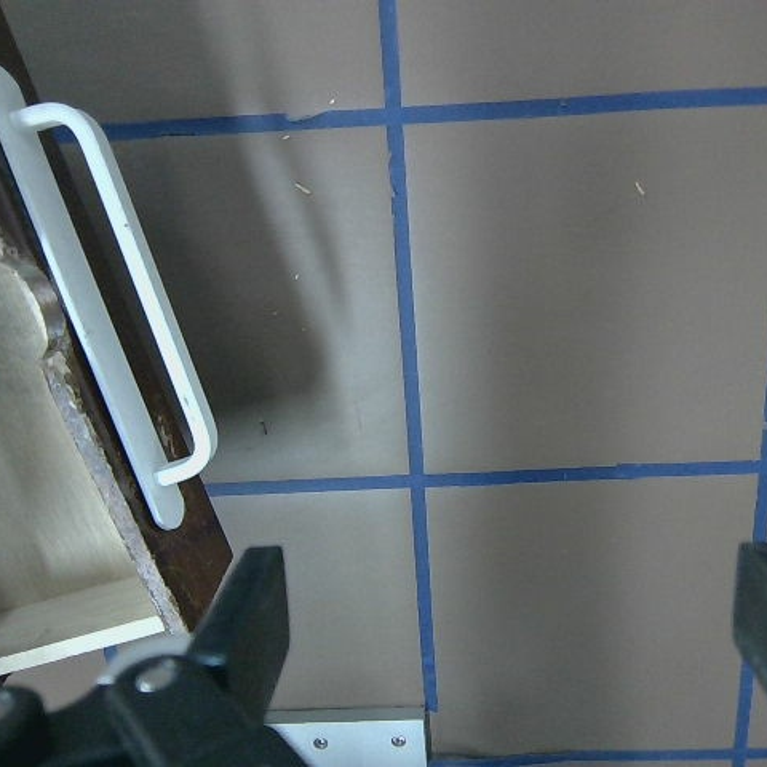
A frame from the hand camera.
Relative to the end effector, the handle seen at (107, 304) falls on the left.
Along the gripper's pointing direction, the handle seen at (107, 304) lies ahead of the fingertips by 16.8 cm.
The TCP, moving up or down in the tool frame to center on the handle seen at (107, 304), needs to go 3.7 cm up.
